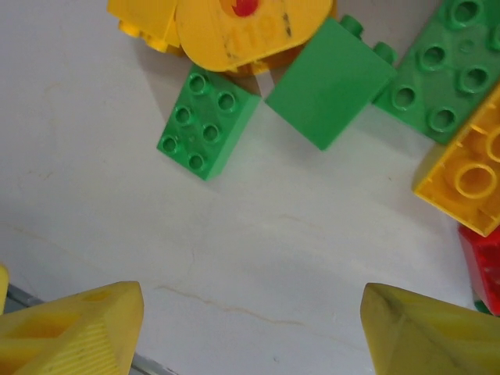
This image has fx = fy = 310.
Input: If this image were projected onto a see-through screen, is the yellow brick at (469, 176) on the right or left for viewers on the projector's side?
Output: Right.
Input: With left and right reversed by mistake, which of the small green brick at (207, 121) or the bigger green brick at (332, 82) would be picked as 'the one on the right'?
Output: The small green brick.
Input: A pointer held at the bigger green brick at (332, 82) should indicate the small green brick at (207, 121). Which way in the image does it aim horizontally, left or right?
Output: Left.
